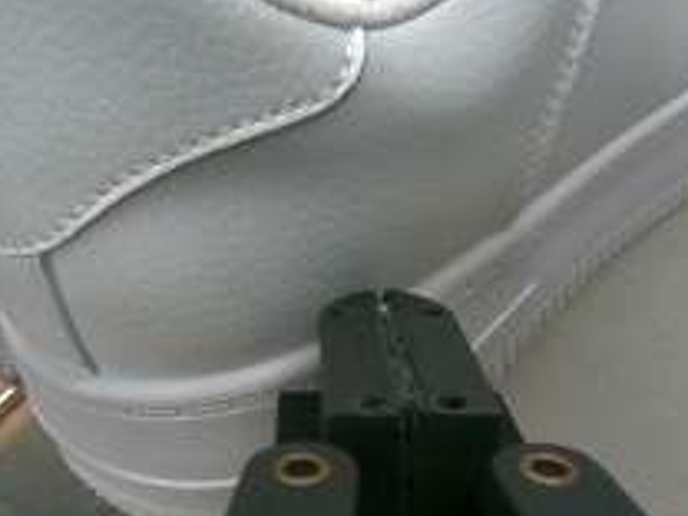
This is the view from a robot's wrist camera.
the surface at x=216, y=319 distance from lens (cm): 10.8
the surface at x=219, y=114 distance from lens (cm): 9.3
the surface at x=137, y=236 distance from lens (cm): 9.5
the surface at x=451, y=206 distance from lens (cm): 11.9
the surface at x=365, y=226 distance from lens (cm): 11.1
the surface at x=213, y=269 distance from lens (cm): 11.3
